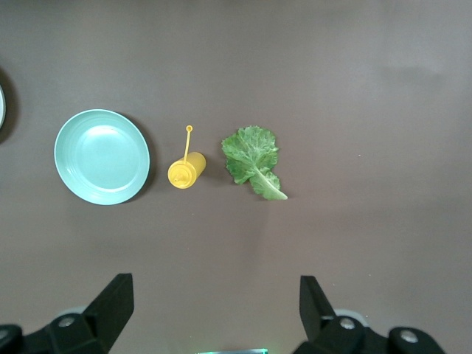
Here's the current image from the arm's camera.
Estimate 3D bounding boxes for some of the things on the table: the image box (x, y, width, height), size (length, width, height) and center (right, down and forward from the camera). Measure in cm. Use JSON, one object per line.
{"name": "yellow plastic bottle", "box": [168, 125, 38, 64], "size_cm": [9.4, 4.9, 15.3], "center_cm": [-9.2, -4.2, 53.3]}
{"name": "green lettuce leaf", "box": [222, 126, 66, 74], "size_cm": [15.4, 11.0, 3.3], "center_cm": [3.6, -2.6, 59.6]}
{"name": "turquoise plate", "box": [55, 109, 95, 96], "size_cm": [19.5, 19.2, 2.2], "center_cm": [-27.8, -4.1, 60.3]}

